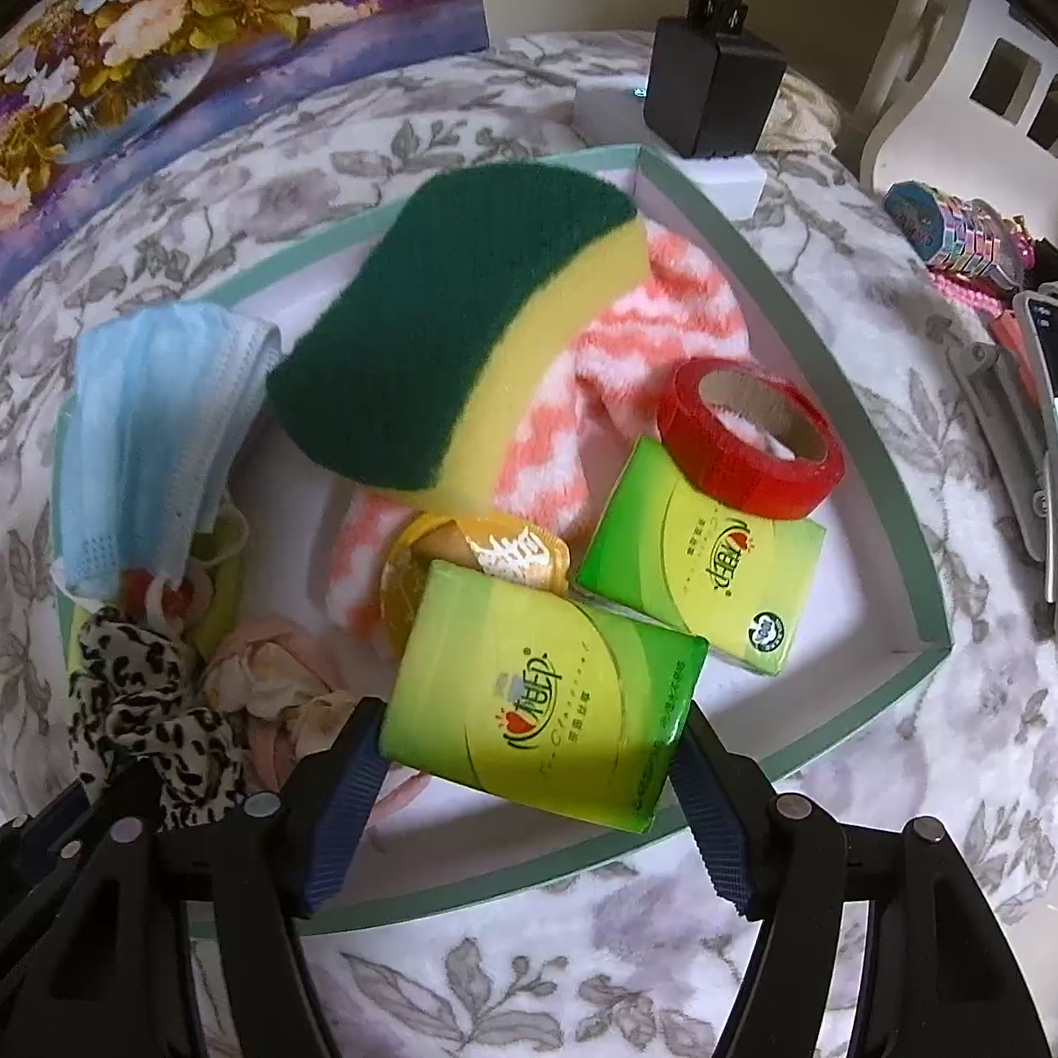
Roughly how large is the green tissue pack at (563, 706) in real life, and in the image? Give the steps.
Actual span ≈ 6.1 cm
Opposite edges: (402, 657), (677, 741)
Span in pixels = √((677 - 402)² + (741 - 657)²) = 288 px
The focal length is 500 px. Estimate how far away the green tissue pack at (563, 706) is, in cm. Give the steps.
Distance from the camera = focal length × actual span / span in pixels = 500 × 6.1 / 288 = 10.6 cm
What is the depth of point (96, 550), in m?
0.105
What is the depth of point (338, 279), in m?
0.176
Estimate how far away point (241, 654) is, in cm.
13.2
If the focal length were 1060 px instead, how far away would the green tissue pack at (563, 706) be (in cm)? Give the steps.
Distance from the camera = focal length × actual span / span in pixels = 1060 × 6.1 / 288 = 22.5 cm
